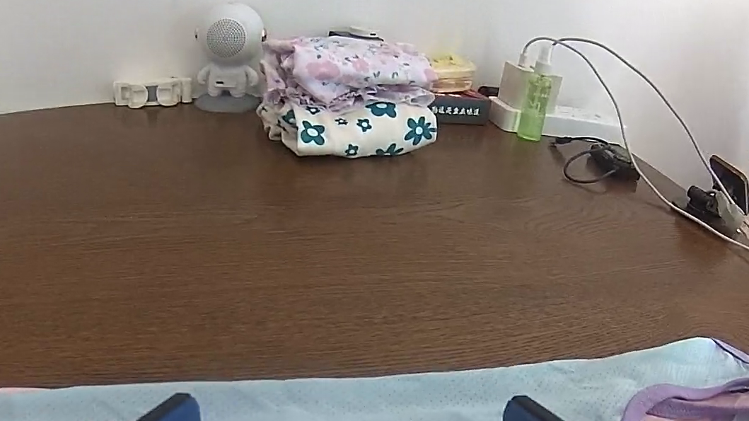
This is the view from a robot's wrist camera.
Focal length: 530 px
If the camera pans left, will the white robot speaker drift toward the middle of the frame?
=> yes
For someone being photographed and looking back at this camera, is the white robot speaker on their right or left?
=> right
